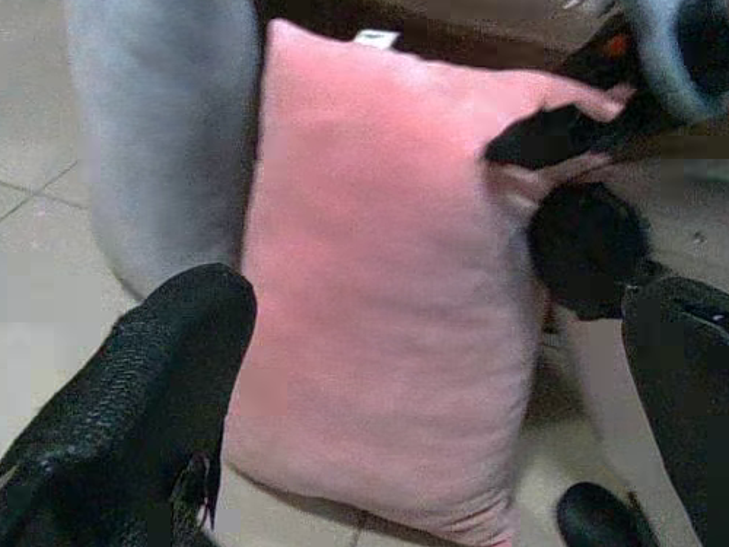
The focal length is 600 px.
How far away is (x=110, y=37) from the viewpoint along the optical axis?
47.7cm

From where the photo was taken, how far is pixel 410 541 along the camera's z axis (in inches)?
21.33

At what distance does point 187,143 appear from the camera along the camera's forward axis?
0.513m

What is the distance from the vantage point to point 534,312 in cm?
44.1

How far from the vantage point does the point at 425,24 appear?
418mm

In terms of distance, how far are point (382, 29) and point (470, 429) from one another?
31.4cm

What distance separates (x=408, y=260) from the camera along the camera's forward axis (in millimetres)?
401

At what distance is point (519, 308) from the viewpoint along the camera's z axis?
1.406ft

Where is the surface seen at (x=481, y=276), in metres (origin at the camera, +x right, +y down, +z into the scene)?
(0.080, 0.002, 0.401)

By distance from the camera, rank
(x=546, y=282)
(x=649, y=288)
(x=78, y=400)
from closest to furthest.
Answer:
(x=78, y=400)
(x=649, y=288)
(x=546, y=282)

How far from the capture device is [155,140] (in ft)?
1.679

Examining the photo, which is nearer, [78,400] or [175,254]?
[78,400]

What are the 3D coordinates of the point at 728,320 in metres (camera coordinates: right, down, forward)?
(0.046, 0.006, 0.074)

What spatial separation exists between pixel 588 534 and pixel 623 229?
325 millimetres

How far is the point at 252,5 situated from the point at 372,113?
0.186 m

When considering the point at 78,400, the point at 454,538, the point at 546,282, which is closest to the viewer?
the point at 78,400

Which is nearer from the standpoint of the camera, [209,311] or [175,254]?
[209,311]

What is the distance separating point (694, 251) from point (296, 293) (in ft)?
0.867

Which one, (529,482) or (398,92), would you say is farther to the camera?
(529,482)

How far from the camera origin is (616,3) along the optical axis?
26.8cm

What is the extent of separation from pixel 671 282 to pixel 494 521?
49.3cm

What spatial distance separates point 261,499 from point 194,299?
1.715ft

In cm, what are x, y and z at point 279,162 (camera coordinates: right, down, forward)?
(-6.2, -8.1, 43.6)
